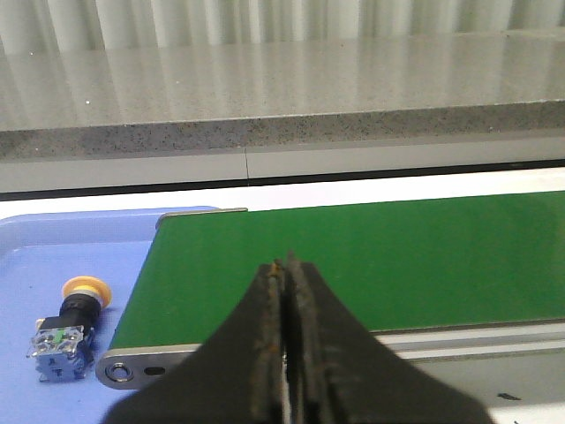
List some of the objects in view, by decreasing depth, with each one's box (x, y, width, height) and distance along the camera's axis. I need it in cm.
blue tray: [0, 207, 213, 217]; 45.5 cm
green board: [111, 192, 454, 156]; 30.2 cm

